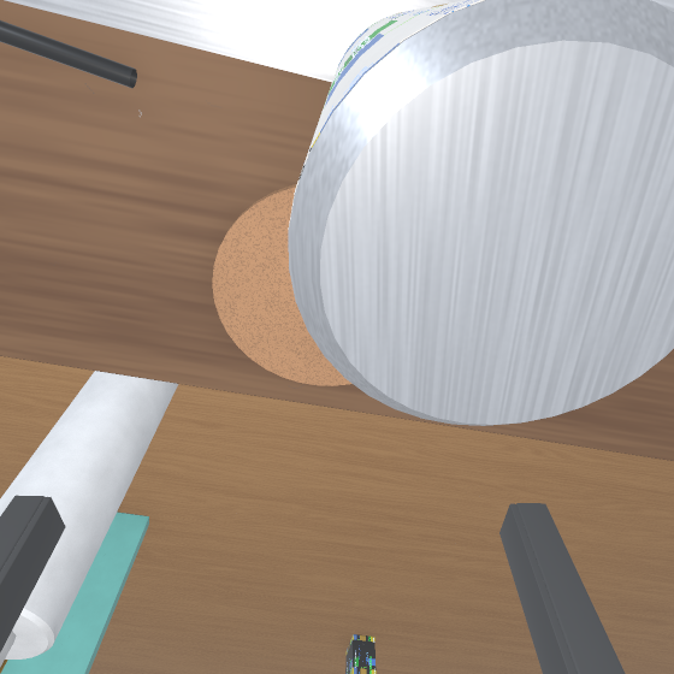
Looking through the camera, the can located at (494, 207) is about 0.050 metres away.
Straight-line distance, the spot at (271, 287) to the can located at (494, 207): 0.159 metres.
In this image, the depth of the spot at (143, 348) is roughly 0.226 metres.
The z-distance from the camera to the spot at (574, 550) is 1.416 metres.
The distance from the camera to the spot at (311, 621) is 1.683 metres.
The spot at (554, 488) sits 1.270 metres from the camera.
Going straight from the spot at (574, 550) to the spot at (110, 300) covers 1.582 metres.
